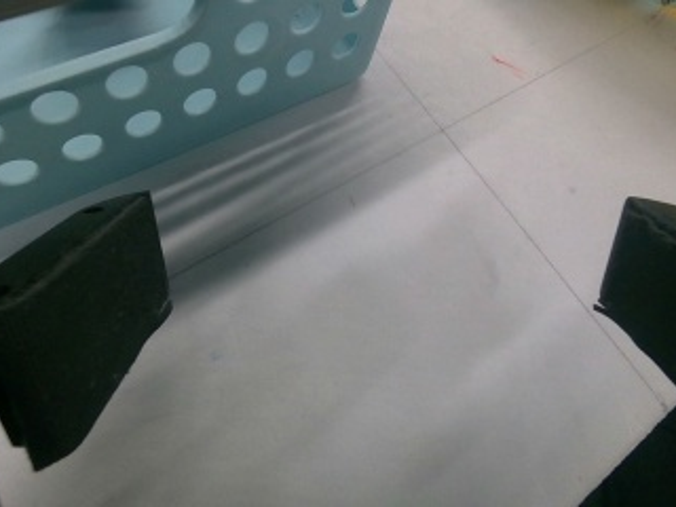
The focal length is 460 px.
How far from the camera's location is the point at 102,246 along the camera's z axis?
0.069 m

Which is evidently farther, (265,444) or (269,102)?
(269,102)

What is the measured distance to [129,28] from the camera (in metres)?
0.149

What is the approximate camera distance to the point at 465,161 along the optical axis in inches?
5.89

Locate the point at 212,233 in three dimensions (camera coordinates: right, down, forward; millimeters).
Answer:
(-35, -6, 129)

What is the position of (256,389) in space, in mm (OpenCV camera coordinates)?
(-20, 34, 116)

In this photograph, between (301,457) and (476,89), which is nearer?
(301,457)

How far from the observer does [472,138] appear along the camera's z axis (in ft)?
0.503

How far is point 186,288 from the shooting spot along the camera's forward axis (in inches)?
4.84

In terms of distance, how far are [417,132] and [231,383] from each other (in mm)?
97

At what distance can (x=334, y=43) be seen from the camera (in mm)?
128

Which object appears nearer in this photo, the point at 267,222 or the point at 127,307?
the point at 127,307

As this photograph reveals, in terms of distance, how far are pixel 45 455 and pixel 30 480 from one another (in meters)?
0.052

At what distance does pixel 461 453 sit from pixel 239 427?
57 millimetres

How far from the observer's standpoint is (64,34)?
14.4 centimetres

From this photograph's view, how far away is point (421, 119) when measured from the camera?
6.03 inches

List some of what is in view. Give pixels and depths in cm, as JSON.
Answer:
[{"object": "blue basket", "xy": [64, 117], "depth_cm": 9.8}]

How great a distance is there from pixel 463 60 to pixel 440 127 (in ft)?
0.108
